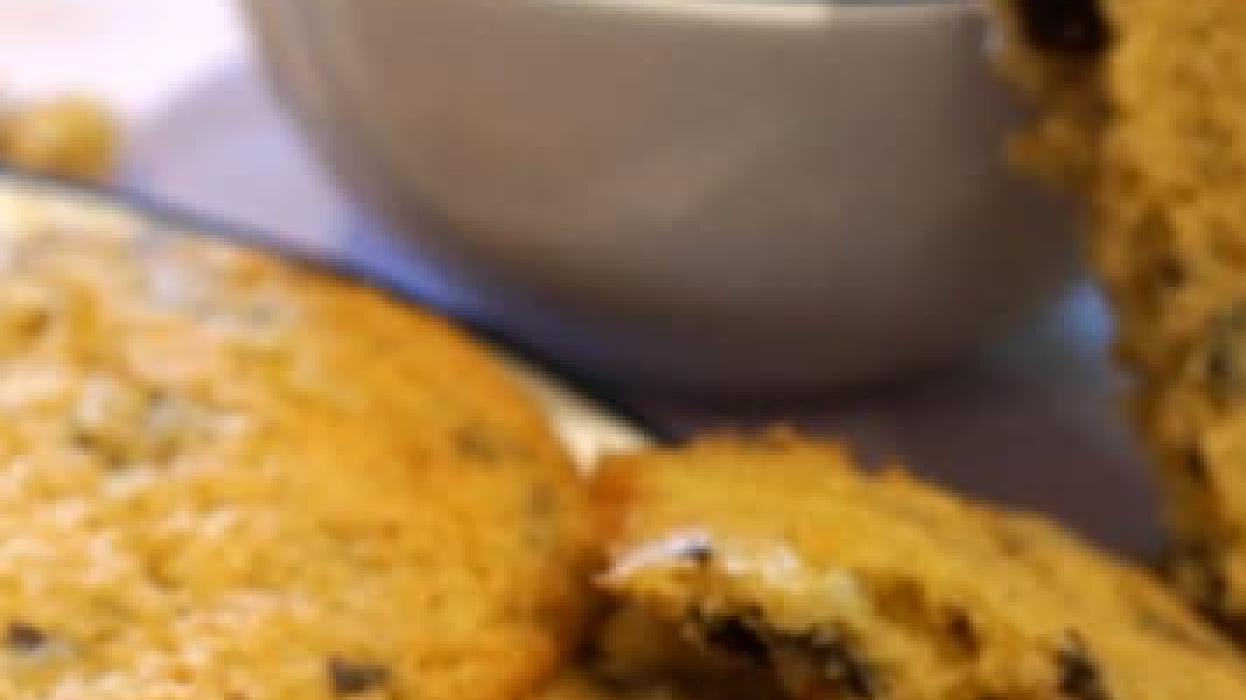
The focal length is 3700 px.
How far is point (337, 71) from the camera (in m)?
0.273
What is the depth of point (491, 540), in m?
0.240
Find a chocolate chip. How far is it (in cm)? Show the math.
Location: (792, 652)
Edge pixels: (701, 624), (876, 684)
Span in pixels = sqrt((876 - 701)^2 + (684 - 624)^2) = 185 px
Physical span ≈ 1.1 cm
Distance from the camera = focal length * physical span / span in pixels = 3700 * 1.1 / 185 = 22.0 cm
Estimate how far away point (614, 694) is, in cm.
23.8
